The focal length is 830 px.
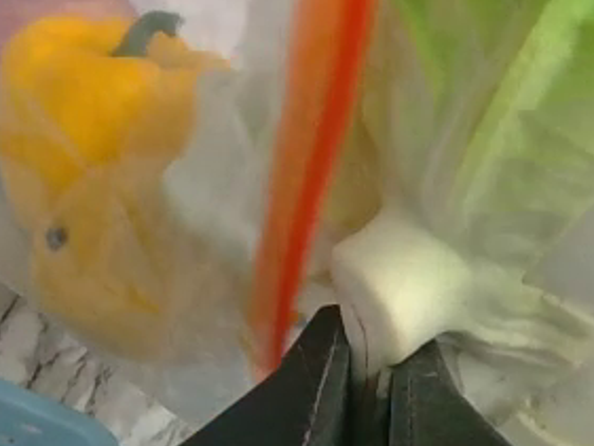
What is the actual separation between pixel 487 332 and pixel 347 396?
0.04 meters

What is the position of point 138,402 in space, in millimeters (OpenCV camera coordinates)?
(-64, 74, 349)

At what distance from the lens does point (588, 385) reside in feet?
0.45

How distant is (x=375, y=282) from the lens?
0.12 metres

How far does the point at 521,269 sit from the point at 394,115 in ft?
0.10

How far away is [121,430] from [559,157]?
266 mm

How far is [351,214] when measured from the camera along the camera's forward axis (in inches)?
5.71

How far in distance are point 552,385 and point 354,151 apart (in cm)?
5.3

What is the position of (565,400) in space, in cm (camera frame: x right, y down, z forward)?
(4.6, 3.1, 13.8)

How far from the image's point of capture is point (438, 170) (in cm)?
12.3

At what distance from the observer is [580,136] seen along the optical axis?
0.11m

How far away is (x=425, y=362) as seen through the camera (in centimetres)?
11.7

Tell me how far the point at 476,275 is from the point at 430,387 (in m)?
0.03

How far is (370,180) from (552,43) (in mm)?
40

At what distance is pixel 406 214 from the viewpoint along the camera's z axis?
127 mm

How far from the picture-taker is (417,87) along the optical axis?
0.423 ft

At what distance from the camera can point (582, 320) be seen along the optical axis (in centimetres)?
13.1

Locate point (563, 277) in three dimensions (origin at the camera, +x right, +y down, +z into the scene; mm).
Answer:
(42, 9, 128)
